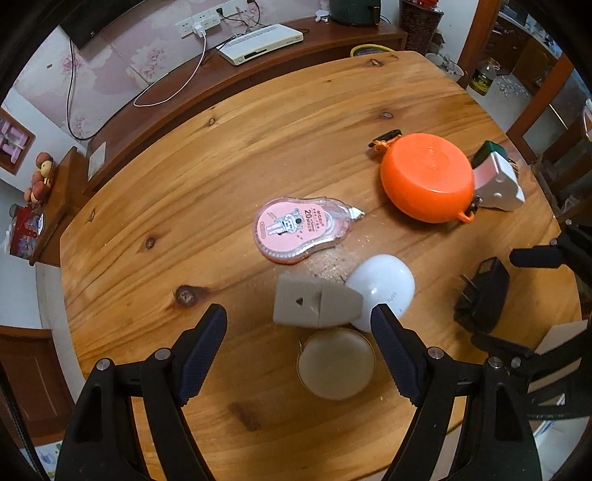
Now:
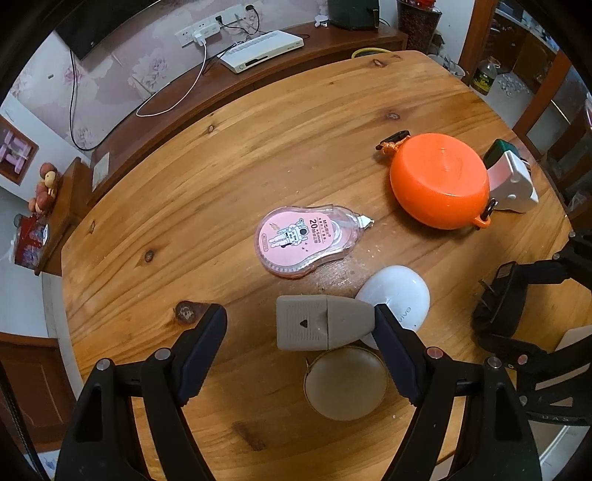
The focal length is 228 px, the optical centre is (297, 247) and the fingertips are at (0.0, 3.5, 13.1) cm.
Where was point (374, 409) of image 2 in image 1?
[362, 389]
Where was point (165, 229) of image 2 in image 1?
[166, 217]
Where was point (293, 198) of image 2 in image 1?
[289, 190]
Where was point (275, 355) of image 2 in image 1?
[270, 337]
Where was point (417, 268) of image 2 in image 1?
[404, 258]
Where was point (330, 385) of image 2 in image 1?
[322, 366]
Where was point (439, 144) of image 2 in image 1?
[427, 143]
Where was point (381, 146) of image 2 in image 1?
[374, 144]
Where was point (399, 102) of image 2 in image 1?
[393, 101]
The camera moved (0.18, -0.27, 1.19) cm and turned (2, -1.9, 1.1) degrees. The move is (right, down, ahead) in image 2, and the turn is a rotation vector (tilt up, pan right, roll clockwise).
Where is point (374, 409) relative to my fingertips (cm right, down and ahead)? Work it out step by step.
Same point in image 1: (362, 389)
Lens distortion: too large to triangulate
Depth by eye ≈ 11.1 cm
Right of the camera ≈ 4.9 cm
Down from the camera ≈ 10.2 cm
Offset = (right, down, depth) − fingertips = (4.9, 10.2, 11.1) − (0.0, 3.5, 13.1) = (4.9, 6.7, -2.0) cm
Would closing now pinch that exact spot? no
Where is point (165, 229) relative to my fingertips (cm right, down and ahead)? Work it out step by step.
Same point in image 1: (166, 217)
Lens distortion: too large to triangulate
Depth by eye ≈ 18.3 cm
Right of the camera ≈ -12.1 cm
Down from the camera ≈ -1.7 cm
Offset = (right, down, depth) − fingertips = (-12.1, -1.7, 18.3) − (0.0, 3.5, 13.1) = (-12.1, -5.2, 5.2) cm
Would closing now pinch that exact spot? no
